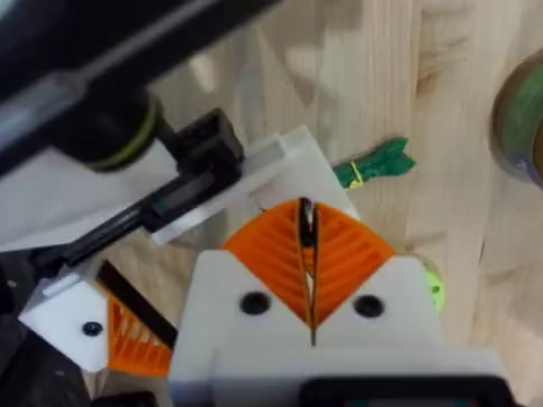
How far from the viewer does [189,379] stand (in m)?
0.118

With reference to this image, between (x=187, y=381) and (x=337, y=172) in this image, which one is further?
(x=337, y=172)

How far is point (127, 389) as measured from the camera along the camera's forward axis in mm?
487

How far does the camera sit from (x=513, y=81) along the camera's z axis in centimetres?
35.9

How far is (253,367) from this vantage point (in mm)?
114

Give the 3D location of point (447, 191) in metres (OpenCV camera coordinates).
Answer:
(0.179, -0.012, 0.410)

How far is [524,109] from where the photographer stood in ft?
1.075

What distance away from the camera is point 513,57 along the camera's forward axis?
1.177ft

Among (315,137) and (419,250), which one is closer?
(315,137)

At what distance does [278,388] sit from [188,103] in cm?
28.9

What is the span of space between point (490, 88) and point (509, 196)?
4.74 inches

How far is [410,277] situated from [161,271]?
0.319 metres

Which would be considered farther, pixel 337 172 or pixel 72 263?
pixel 337 172

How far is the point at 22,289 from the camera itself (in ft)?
4.451

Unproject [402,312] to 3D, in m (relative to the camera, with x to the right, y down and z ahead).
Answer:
(0.044, 0.037, 0.137)

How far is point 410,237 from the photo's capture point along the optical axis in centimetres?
42.9

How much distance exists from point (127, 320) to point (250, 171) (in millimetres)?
122
